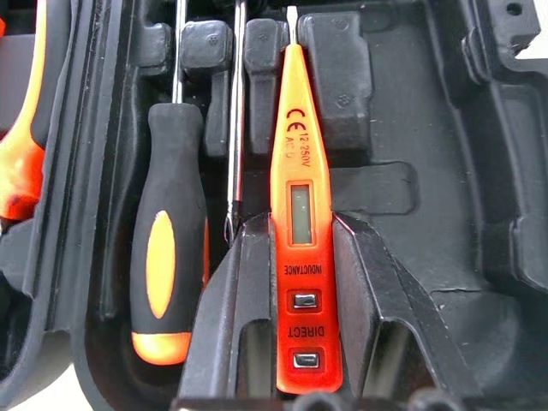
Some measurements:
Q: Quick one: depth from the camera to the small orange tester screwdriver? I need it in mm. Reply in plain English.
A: The depth is 91 millimetres.
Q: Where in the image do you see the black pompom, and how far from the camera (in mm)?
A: This image doesn't seem to have a black pompom in it.
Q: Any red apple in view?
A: no
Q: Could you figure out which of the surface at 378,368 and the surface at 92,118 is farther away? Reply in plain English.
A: The surface at 92,118 is further away.
